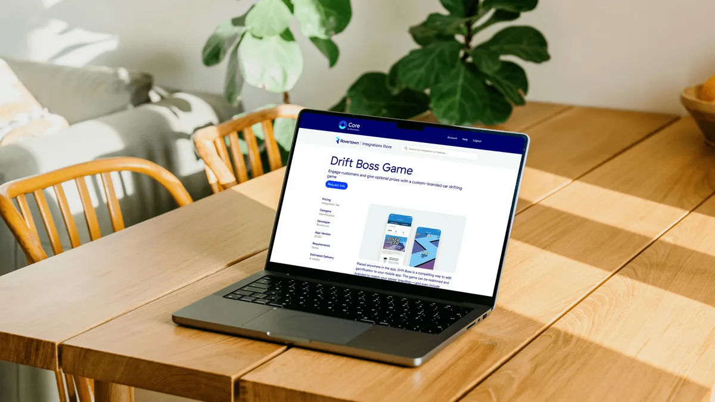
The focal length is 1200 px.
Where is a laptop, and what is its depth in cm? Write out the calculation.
Position in the image: (378, 238)
Endpoints: (181, 324), (527, 146)
Apparent size = √((527 - 181)² + (324 - 146)²) = 389 px
Physical size ≈ 39.0 cm
Distance from the camera = focal length · physical size / apparent size = 1200 · 39.0 / 389 = 120.3 cm
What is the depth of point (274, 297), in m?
1.168
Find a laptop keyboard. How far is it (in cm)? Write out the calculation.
Position in the image: (350, 303)
Endpoints: (226, 295), (468, 312)
Apparent size = √((468 - 226)² + (312 - 295)²) = 243 px
Physical size ≈ 23.4 cm
Distance from the camera = focal length · physical size / apparent size = 1200 · 23.4 / 243 = 115.6 cm
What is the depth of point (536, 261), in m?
1.278
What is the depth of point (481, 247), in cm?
117.6
